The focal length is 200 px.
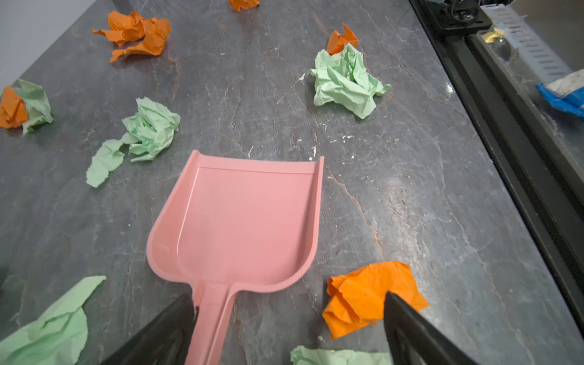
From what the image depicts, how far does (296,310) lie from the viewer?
16.1 centimetres

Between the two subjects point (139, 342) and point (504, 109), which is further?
point (504, 109)

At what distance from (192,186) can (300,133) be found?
0.437 feet

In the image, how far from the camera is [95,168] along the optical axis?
231 mm

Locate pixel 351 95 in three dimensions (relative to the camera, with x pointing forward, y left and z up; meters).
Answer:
(0.234, -0.070, 0.097)

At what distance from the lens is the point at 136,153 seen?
238mm

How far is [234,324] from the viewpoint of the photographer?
16.0 cm

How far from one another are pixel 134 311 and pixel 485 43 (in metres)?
0.498

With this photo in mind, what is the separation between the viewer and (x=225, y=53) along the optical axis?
33.8cm

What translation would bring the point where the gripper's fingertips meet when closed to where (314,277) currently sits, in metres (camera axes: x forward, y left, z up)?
(0.076, -0.021, -0.021)

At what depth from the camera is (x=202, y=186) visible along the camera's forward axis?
0.218 meters

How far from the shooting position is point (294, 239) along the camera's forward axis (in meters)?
0.184

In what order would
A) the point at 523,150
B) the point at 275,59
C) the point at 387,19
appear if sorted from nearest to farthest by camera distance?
1. the point at 523,150
2. the point at 275,59
3. the point at 387,19

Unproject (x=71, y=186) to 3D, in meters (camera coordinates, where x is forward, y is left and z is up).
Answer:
(0.239, 0.257, -0.001)

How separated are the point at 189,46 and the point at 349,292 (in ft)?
1.408

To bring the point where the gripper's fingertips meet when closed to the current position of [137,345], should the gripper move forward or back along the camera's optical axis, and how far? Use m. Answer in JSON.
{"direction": "back", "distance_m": 0.030}

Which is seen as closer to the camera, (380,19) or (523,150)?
(523,150)

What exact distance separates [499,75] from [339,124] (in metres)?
0.205

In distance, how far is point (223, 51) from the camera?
342 millimetres

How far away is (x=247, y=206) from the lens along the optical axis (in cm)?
20.3

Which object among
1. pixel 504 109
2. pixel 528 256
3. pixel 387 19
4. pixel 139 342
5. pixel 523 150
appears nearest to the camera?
pixel 139 342

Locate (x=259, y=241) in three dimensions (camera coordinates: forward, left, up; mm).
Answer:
(186, 28, -48)

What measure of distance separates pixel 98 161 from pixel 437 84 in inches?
16.55

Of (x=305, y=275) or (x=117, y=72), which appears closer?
(x=305, y=275)

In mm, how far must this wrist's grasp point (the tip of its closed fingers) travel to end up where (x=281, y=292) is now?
80

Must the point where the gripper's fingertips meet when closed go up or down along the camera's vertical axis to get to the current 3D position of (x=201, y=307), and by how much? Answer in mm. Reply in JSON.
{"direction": "down", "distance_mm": 29}

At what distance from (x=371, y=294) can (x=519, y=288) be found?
0.109 metres
